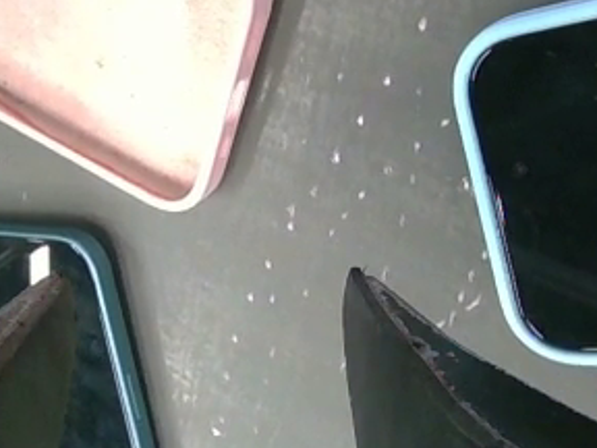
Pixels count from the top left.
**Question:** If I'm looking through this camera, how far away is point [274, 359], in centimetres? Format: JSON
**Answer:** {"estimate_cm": 23.3}

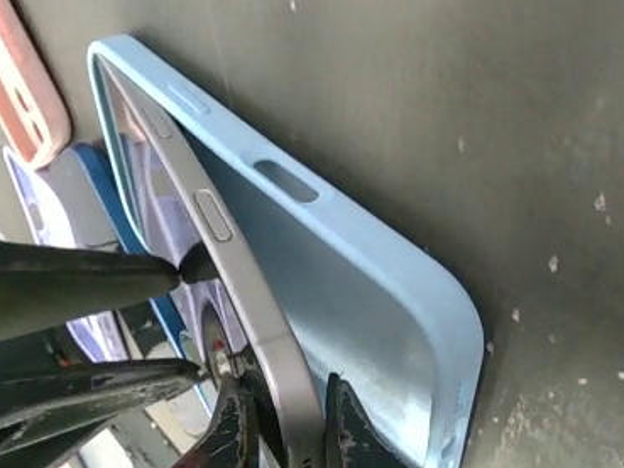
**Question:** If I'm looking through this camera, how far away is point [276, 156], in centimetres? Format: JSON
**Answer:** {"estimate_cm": 15.0}

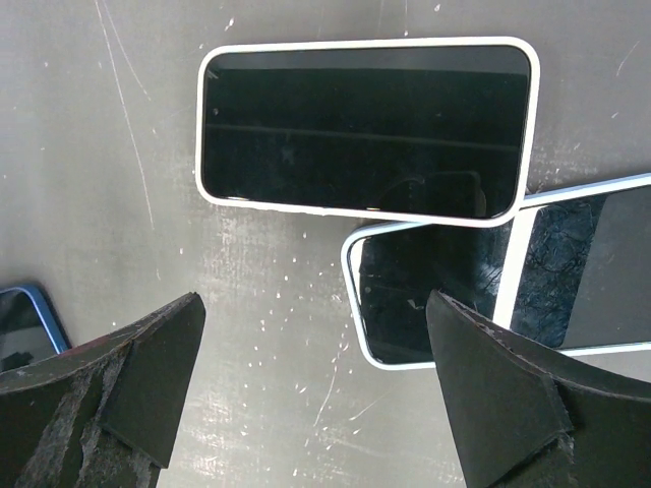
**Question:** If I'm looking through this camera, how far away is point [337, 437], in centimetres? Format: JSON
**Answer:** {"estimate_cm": 23.9}

